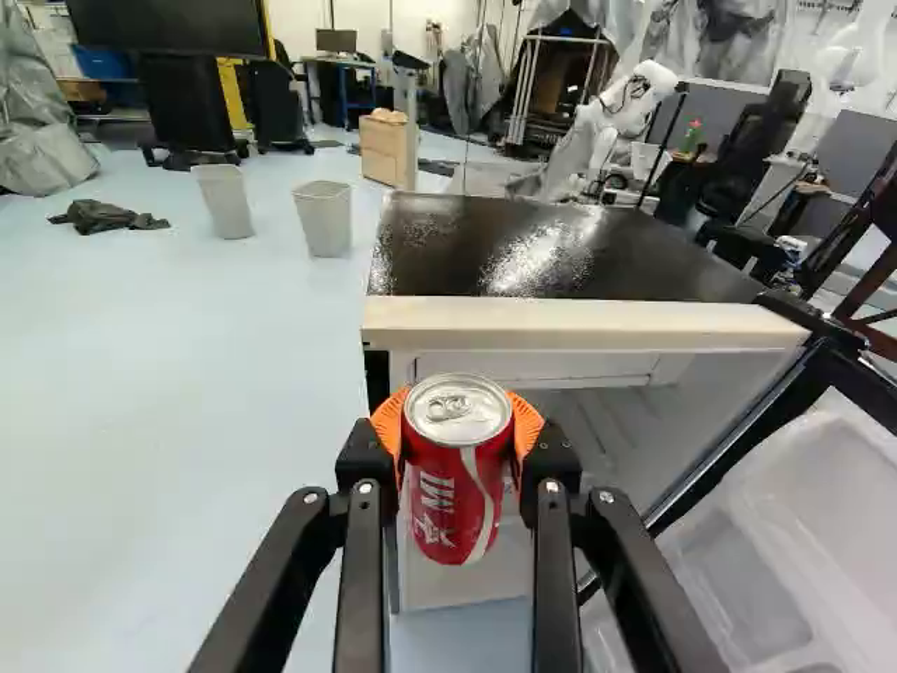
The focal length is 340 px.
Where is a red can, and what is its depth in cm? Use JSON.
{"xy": [456, 414], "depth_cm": 16.4}
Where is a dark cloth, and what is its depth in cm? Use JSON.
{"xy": [91, 216], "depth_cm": 202.7}
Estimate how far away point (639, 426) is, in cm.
57.2
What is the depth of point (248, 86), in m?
3.66
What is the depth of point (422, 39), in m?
6.42
